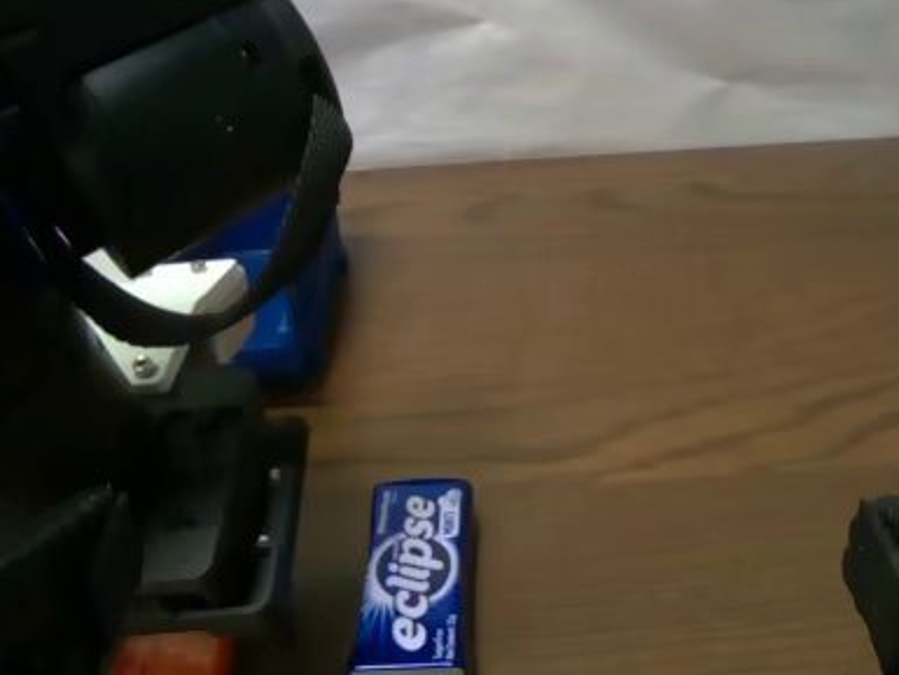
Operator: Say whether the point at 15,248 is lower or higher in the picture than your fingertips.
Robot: higher
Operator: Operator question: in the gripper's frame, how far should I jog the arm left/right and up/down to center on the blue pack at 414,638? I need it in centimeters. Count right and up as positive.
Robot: [-2.9, -14.4]
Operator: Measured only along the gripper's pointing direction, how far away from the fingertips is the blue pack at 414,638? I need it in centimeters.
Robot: 8.1
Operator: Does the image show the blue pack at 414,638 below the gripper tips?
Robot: yes
